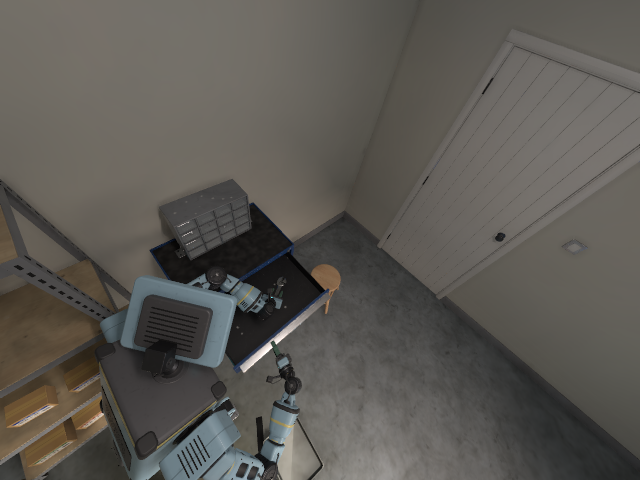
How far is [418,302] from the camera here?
2508mm

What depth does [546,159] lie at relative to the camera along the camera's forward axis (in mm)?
1427

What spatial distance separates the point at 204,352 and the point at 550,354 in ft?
8.885

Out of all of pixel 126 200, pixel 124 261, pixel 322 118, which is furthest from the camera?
pixel 322 118

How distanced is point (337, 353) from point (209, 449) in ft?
5.015

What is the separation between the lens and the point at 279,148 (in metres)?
1.498

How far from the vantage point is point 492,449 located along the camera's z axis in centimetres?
183.8

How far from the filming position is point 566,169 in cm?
138.6

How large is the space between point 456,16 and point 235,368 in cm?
230.7

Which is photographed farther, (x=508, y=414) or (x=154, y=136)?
(x=508, y=414)

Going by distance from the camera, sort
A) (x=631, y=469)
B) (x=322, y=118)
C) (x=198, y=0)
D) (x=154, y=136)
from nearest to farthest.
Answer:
(x=198, y=0) < (x=154, y=136) < (x=322, y=118) < (x=631, y=469)

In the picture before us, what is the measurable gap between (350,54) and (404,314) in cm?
222.6

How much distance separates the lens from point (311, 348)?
6.749 feet

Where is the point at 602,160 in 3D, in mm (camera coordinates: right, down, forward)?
(1532, -431, 1270)

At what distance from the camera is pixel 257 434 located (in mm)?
1657

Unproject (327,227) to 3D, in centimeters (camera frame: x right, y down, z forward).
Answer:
(9.4, -15.6, 292.6)

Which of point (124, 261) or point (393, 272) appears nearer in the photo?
point (124, 261)

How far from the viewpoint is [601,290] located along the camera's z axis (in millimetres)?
1538

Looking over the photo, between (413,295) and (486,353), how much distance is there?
837 millimetres

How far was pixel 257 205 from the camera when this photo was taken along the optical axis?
1.725m

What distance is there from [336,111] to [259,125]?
0.637m

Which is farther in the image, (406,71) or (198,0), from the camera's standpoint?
(406,71)

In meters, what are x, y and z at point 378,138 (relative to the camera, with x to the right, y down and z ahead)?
(0.543, -0.942, 2.174)
